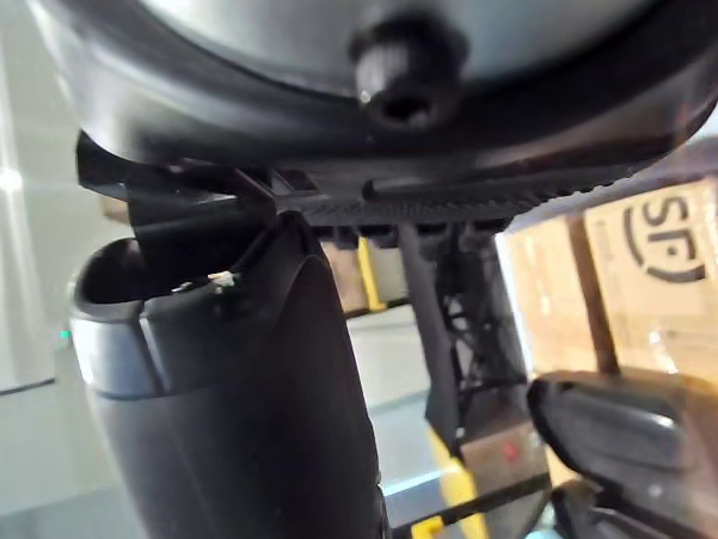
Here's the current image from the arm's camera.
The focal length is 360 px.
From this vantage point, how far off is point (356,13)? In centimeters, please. 4.4 centimeters
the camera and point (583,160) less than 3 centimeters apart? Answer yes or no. no
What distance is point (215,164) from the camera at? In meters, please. 0.062 meters
